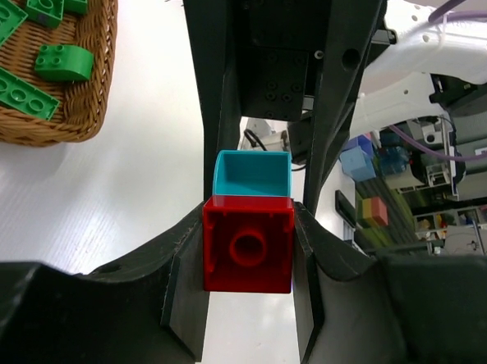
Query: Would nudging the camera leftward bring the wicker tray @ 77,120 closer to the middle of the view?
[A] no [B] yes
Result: B
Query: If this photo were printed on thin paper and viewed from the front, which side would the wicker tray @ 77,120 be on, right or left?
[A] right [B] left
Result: B
